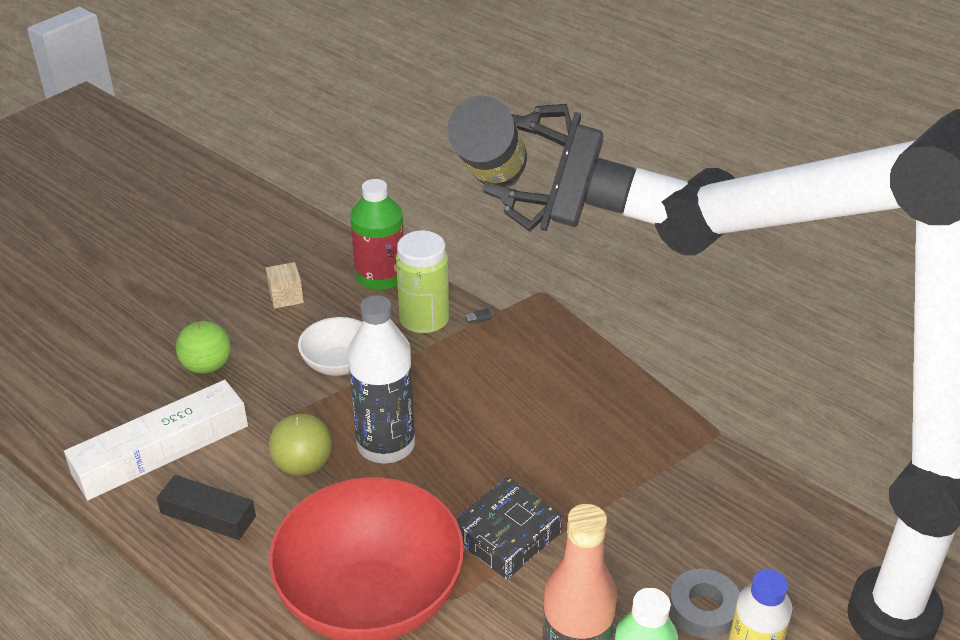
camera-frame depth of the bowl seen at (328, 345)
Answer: The depth is 1.43 m.
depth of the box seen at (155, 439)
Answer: The depth is 1.27 m.
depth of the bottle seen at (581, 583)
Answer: The depth is 0.96 m.
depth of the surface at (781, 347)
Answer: The depth is 2.75 m.
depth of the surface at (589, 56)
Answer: The depth is 3.79 m.
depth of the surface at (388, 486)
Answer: The depth is 1.19 m.
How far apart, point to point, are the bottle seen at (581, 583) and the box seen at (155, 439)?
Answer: My estimate is 0.53 m.
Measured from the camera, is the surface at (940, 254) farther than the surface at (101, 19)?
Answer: No
